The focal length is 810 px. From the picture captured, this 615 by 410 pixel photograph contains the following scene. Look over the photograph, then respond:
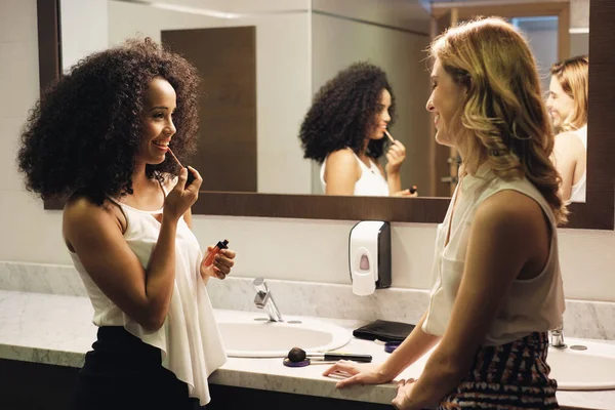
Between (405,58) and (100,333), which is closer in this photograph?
(100,333)

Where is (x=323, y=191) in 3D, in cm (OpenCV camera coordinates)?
(5, -4, 234)

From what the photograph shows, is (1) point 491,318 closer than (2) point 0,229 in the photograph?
Yes

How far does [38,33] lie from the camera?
8.43 ft

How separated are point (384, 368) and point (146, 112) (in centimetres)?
70

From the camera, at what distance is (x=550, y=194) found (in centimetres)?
129

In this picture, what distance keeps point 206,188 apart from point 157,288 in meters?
0.94

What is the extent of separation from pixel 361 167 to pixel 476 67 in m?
1.03

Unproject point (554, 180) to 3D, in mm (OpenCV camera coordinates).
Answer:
(393, -38, 1291)

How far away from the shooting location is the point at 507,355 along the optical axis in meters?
1.30

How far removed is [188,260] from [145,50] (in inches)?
17.6

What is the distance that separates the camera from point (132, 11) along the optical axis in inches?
101

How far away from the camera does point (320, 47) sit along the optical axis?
7.98 feet

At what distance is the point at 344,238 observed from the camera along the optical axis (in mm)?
2242

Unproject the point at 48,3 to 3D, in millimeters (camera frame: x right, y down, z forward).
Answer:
(-812, -632, 2537)

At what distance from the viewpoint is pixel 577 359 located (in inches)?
72.6

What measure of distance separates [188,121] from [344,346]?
645 millimetres

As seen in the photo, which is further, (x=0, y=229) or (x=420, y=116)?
(x=0, y=229)

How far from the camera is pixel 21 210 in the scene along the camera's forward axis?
2.67m

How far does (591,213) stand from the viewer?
1.95 meters

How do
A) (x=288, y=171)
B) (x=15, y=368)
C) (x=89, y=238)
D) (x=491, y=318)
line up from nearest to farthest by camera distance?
(x=491, y=318)
(x=89, y=238)
(x=15, y=368)
(x=288, y=171)

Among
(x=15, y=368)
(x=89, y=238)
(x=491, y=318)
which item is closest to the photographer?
(x=491, y=318)

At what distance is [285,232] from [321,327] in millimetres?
335
